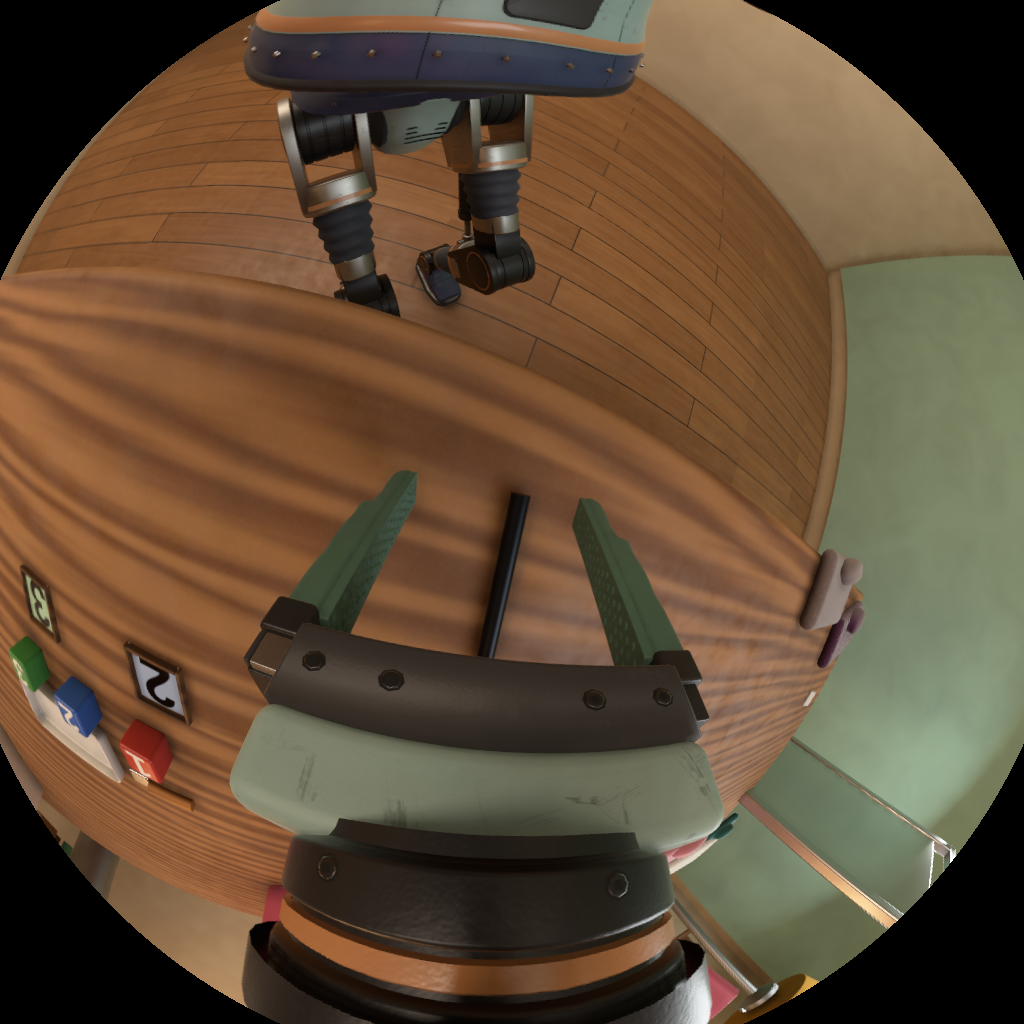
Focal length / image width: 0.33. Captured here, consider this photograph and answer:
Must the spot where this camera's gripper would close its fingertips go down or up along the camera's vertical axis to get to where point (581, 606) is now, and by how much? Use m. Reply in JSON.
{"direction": "down", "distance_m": 0.074}

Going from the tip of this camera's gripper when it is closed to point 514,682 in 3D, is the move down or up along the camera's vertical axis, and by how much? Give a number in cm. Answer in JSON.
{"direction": "down", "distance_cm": 3.7}

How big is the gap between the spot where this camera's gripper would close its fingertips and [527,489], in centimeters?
3.8

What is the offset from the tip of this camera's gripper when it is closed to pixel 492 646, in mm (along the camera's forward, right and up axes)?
(34, -5, -91)

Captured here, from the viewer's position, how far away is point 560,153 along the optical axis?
0.859 meters

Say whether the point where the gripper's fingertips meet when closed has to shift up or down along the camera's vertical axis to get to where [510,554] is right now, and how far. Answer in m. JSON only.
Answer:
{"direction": "down", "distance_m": 0.031}

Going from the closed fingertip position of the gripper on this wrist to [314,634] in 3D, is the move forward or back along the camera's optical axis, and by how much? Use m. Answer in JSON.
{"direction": "back", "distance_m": 0.113}

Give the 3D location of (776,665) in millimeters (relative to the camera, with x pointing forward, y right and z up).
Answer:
(408, 447, -259)

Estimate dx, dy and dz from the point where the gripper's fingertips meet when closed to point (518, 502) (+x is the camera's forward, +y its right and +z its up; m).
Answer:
(0.021, 0.011, -0.001)

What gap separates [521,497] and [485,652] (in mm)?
101

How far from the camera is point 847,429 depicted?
5.198 ft

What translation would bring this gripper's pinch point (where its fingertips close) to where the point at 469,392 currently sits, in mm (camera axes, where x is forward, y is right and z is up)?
(11, -16, 60)

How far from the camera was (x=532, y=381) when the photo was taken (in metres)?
0.190

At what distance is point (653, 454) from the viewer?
0.743 feet

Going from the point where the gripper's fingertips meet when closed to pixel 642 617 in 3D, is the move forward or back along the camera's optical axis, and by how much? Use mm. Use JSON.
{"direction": "back", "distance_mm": 76}

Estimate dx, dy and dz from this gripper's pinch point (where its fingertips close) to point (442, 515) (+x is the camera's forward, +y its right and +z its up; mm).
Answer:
(20, -32, -8)

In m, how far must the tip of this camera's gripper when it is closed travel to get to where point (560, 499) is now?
0.056

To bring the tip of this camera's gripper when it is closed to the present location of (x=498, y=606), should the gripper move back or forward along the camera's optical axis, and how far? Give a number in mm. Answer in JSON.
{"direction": "forward", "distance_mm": 29}
